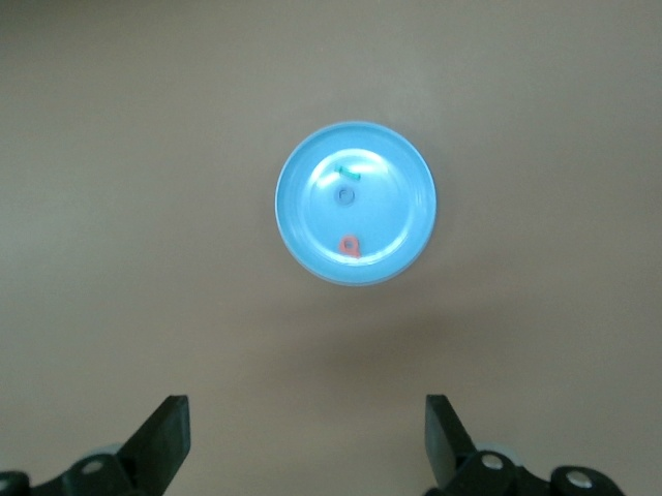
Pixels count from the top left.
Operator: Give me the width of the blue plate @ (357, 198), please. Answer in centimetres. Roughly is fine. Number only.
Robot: 20
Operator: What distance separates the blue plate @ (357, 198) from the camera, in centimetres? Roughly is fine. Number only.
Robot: 50
